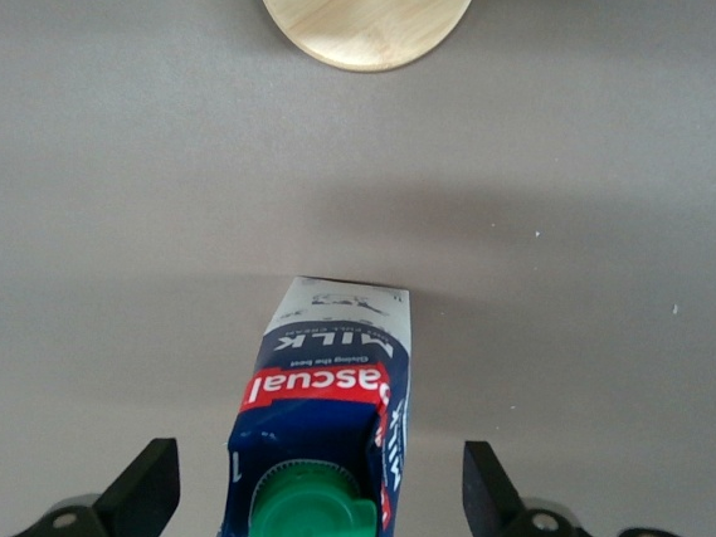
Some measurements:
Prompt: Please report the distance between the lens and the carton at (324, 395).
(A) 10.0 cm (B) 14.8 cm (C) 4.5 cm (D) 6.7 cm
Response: (B) 14.8 cm

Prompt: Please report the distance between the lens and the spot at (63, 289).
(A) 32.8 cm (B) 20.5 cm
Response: (A) 32.8 cm

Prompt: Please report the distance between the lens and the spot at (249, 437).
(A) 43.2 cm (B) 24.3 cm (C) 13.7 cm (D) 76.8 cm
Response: (C) 13.7 cm

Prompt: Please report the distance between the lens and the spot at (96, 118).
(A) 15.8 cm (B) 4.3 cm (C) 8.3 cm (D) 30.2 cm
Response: (D) 30.2 cm

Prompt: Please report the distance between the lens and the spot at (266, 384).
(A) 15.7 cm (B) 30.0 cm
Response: (A) 15.7 cm

